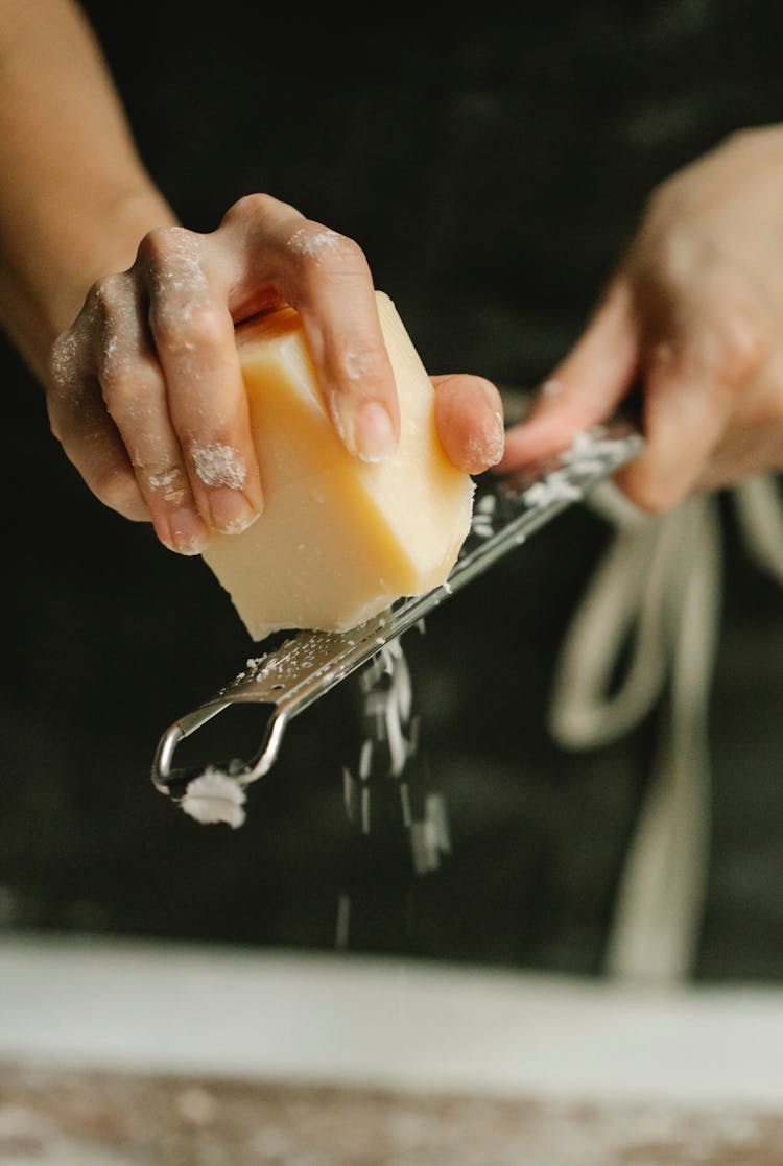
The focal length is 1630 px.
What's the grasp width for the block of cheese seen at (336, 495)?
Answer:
About 6.7 cm across.
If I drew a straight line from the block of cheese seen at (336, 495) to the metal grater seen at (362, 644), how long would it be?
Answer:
About 3.8 cm, straight-line.
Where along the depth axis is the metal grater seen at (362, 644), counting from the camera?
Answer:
I'd estimate 40.3 cm.
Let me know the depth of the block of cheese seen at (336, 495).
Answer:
40.5 cm from the camera.
